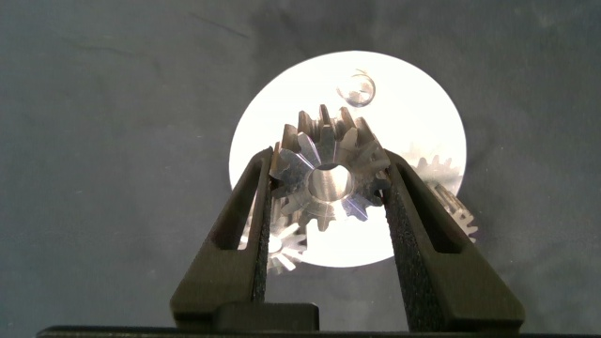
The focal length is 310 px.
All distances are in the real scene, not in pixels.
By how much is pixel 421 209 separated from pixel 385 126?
8.9 cm

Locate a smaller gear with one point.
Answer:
[327,174]

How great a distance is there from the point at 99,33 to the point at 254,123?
0.09 meters

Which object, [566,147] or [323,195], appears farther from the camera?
[566,147]

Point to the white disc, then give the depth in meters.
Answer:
(418, 108), 0.169 meters

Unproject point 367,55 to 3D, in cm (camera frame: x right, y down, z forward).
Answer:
(3.5, -5.9, 15.8)

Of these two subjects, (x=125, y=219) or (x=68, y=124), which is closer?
(x=68, y=124)

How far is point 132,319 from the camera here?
0.24 m

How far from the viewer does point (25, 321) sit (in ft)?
0.78

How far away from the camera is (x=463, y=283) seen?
0.07 m

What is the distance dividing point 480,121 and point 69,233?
0.27m

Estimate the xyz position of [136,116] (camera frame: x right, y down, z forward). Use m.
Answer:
(-0.094, -0.030, 0.173)

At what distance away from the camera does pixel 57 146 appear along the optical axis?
18.0 cm

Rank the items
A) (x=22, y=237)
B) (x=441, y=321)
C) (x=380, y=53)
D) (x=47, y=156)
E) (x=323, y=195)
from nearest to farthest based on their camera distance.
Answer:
(x=441, y=321) → (x=323, y=195) → (x=380, y=53) → (x=47, y=156) → (x=22, y=237)

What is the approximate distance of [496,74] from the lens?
0.552ft

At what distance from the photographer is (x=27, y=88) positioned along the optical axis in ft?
0.55

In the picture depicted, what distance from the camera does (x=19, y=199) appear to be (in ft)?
0.64

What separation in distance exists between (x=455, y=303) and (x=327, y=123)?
0.206 feet

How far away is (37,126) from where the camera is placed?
6.89 inches

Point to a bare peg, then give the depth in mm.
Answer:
[357,87], 165 mm
